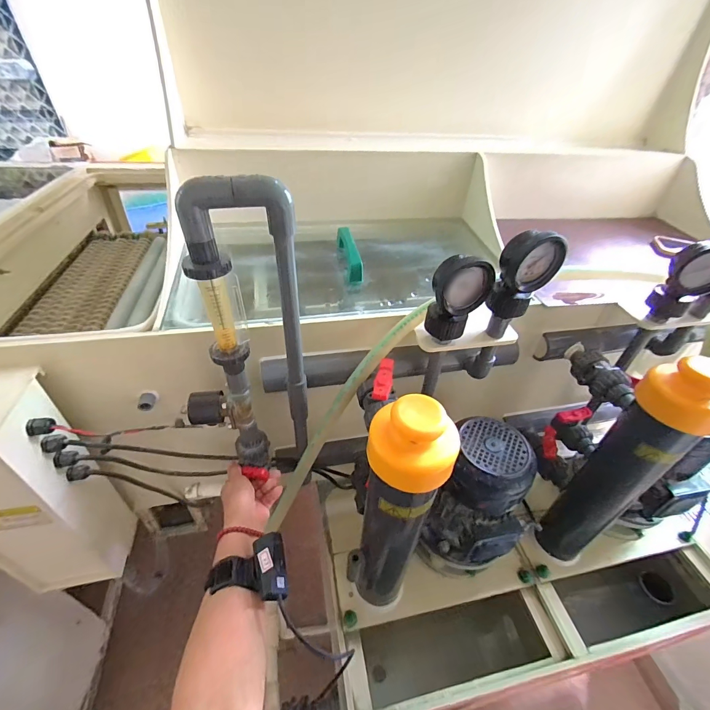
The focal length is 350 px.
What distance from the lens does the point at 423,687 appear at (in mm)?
764

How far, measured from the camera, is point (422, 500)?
0.433 meters

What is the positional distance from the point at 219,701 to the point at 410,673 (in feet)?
2.127

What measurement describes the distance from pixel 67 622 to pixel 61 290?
83.1cm

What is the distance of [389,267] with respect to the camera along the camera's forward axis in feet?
2.251

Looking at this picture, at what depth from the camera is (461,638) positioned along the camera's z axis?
782 millimetres

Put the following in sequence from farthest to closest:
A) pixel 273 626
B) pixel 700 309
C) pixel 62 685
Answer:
pixel 62 685 > pixel 273 626 > pixel 700 309

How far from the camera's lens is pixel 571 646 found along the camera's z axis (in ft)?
2.092

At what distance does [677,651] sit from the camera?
3.209 feet

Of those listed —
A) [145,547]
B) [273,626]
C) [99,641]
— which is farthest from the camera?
[145,547]

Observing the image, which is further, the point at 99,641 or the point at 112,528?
the point at 99,641

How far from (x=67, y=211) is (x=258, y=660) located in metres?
1.242

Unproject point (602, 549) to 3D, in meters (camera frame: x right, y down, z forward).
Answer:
(0.556, 0.438, 0.794)

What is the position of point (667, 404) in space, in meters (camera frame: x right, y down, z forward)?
(0.424, 0.067, 0.478)

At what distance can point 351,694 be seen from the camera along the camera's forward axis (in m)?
0.580

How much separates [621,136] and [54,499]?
1.597 metres

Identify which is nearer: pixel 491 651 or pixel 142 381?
pixel 142 381

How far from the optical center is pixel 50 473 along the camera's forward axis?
1.599ft

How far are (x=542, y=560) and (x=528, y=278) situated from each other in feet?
2.046

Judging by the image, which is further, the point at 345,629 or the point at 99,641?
the point at 99,641

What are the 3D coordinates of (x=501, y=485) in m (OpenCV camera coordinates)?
(0.228, 0.203, 0.548)

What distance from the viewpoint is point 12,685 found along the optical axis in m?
0.702

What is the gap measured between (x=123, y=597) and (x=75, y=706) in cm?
25.1
